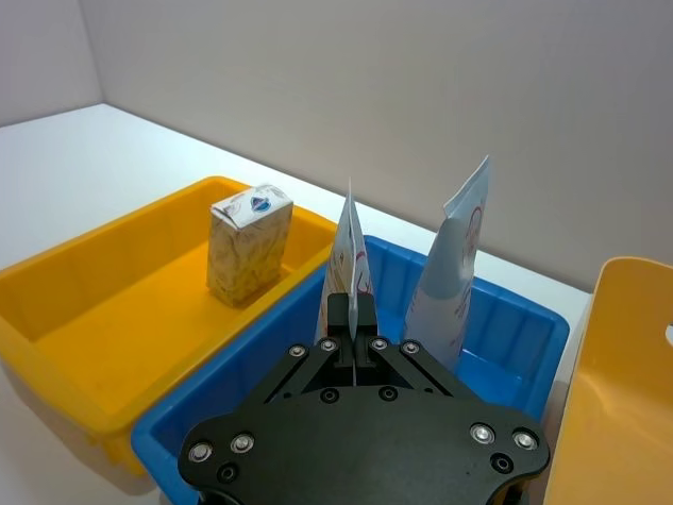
depth of the surface at <400, 99>: 42.4 cm
the surface at <591, 90> camera range: 32.2 cm
the surface at <197, 173> depth from viewpoint: 56.3 cm
the surface at <386, 79> depth from viewpoint: 42.1 cm
